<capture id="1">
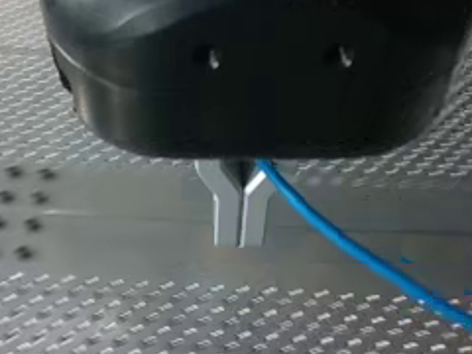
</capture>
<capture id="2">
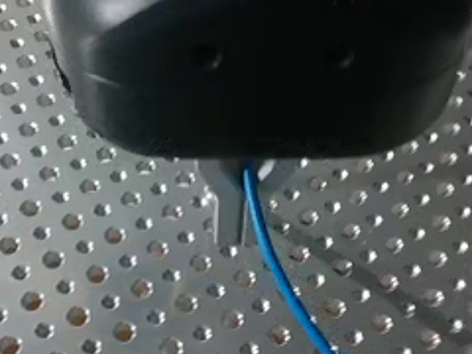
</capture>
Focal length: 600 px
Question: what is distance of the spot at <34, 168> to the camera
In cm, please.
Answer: 27.4cm

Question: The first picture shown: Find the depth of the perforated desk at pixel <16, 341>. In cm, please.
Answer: 42.2cm

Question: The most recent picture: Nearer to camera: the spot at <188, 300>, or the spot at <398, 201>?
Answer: the spot at <188, 300>

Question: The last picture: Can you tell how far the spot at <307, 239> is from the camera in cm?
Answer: 27.4cm

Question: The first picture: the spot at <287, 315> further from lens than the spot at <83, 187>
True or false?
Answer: false

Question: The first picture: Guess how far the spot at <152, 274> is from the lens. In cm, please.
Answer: 47.0cm

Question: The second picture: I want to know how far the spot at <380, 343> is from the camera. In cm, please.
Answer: 25.1cm

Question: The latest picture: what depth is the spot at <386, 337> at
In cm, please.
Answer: 25.3cm

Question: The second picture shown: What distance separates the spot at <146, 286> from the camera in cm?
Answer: 25.0cm

